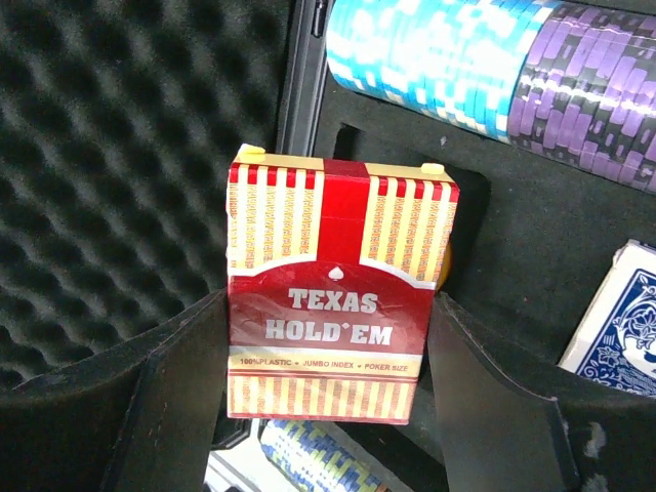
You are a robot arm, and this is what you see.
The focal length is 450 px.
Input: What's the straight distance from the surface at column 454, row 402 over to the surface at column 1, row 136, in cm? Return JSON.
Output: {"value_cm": 20.3}
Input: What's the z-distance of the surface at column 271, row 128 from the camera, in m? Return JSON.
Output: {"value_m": 0.202}
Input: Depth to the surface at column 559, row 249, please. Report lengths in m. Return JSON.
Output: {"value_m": 0.131}
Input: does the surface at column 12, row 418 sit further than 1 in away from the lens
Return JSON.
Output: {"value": true}
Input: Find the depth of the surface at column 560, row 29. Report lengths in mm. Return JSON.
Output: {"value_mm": 106}
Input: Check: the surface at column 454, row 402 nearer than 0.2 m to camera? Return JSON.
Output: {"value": true}
